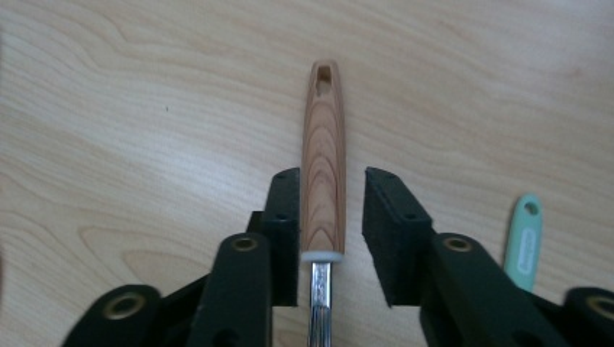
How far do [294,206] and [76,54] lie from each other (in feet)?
0.69

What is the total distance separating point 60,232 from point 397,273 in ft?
0.58

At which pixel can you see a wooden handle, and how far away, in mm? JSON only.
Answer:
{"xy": [323, 158], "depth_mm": 162}

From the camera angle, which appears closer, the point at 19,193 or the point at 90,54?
the point at 19,193

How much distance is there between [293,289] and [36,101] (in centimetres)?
21.0

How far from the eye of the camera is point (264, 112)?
192mm

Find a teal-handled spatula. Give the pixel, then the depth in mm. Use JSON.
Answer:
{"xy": [524, 242], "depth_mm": 162}

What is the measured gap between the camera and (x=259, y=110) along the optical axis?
19.2cm

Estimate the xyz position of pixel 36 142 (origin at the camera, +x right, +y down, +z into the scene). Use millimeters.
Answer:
(-158, -18, 183)

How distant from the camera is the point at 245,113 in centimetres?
19.2

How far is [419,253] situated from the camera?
76mm

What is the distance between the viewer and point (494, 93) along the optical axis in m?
0.20

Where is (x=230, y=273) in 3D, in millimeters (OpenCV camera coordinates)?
(-15, 20, 62)

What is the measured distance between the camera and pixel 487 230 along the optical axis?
170 millimetres

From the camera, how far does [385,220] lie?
8.3 cm

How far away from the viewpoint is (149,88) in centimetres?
19.6

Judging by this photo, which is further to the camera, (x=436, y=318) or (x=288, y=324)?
(x=288, y=324)

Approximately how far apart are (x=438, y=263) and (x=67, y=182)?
7.65 inches

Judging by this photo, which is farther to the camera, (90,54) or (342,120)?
(90,54)
